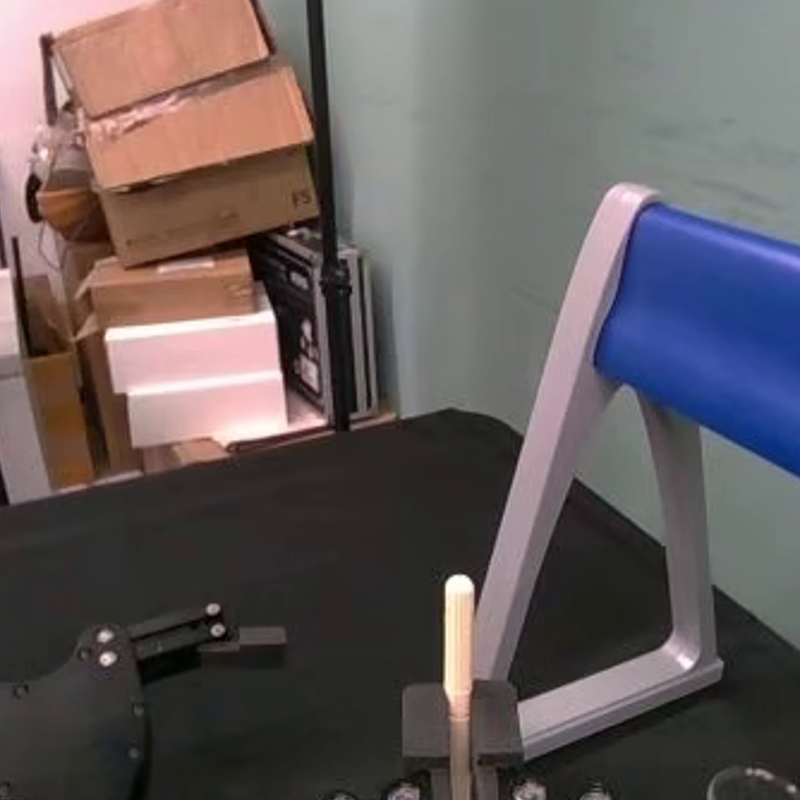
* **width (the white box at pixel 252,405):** 11 centimetres
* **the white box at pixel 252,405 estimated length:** 28 centimetres
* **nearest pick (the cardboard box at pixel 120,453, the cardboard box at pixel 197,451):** The cardboard box at pixel 197,451
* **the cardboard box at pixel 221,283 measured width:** 11 centimetres
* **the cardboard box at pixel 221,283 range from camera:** 172 centimetres
